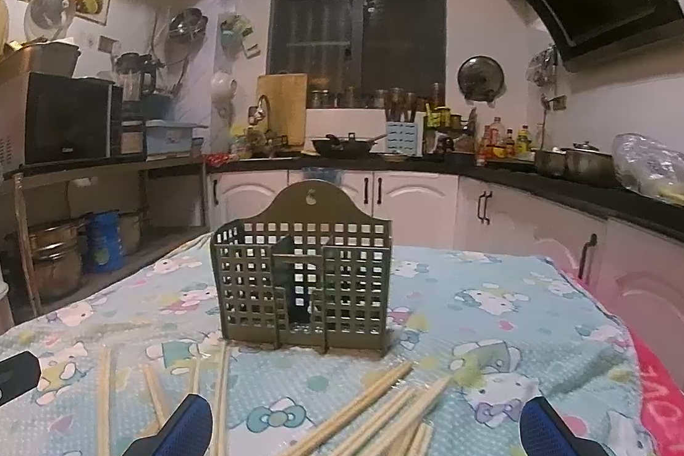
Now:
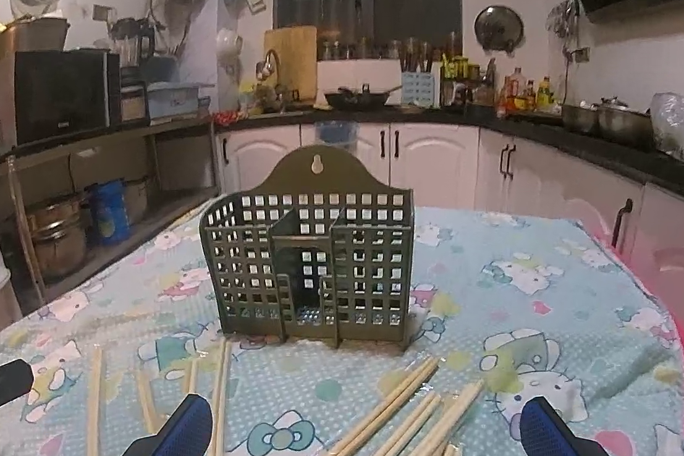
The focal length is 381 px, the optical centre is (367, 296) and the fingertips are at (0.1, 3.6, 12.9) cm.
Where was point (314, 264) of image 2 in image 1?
[305, 285]
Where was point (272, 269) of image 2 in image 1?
[271, 282]
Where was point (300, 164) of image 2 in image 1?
[296, 196]
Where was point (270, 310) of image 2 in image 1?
[267, 320]
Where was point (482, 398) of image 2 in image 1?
[450, 389]
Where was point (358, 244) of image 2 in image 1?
[346, 262]
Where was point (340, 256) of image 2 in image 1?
[330, 273]
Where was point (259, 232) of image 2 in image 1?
[261, 251]
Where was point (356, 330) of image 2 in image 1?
[341, 339]
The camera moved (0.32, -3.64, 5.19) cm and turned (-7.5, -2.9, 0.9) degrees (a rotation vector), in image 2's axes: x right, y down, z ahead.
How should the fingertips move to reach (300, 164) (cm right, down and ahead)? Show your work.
In image 1: (296, 196)
Lens distortion: too large to triangulate
Depth ~ 33.4 cm
Right of the camera ~ -6.2 cm
Down from the camera ~ -12.2 cm
Offset = (right, down, depth) - fingertips = (-6.2, -12.2, 33.4) - (0.1, 3.6, 12.9) = (-6.3, -15.8, 20.5) cm
Between the fingers? no
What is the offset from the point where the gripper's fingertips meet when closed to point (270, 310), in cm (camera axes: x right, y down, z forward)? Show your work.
In image 1: (267, 320)
Lens distortion: small
Corrected for the turn = (267, 320) rotated by (7.5, 2.9, -0.9) degrees = (287, 271)
Disparity in y = 271 - 310 = -39 px
Pixels from centre = 271 - 296 = -25 px
Depth = (focal length * move down - pixels from centre * move ahead) / disparity = (381 * (-3.64) - (-25) * 5.19) / (-39) = (-1386.84 - (-129.75)) / (-39) = -1257.09 / (-39) = 32.2 cm
Right of the camera ~ -8.4 cm
Down from the camera ~ 1.3 cm
Offset = (right, down, depth) - fingertips = (-8.4, 1.3, 32.2) - (0.1, 3.6, 12.9) = (-8.5, -2.3, 19.3) cm
Between the fingers? no
